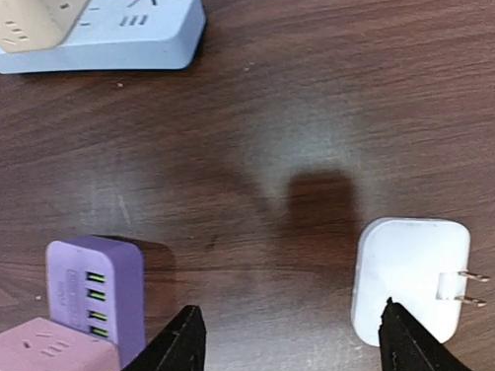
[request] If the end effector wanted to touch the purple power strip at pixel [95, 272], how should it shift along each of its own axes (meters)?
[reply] 0.099m left, 0.030m down, 0.041m forward
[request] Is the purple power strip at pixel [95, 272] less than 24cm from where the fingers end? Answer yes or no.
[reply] yes
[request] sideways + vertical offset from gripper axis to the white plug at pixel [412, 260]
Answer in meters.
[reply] 0.057m right, 0.020m down
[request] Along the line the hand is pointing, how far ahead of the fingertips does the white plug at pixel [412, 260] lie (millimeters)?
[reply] approx. 47mm
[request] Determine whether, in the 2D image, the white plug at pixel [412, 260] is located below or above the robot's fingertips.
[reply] above
